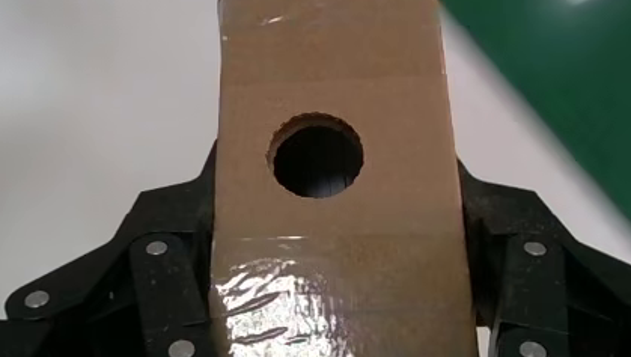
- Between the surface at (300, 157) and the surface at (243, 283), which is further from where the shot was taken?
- The surface at (300, 157)
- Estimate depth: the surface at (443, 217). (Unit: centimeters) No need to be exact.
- 13 centimeters
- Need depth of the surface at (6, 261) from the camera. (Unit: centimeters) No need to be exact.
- 54 centimeters
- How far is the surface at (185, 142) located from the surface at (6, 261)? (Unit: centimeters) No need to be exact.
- 18 centimeters
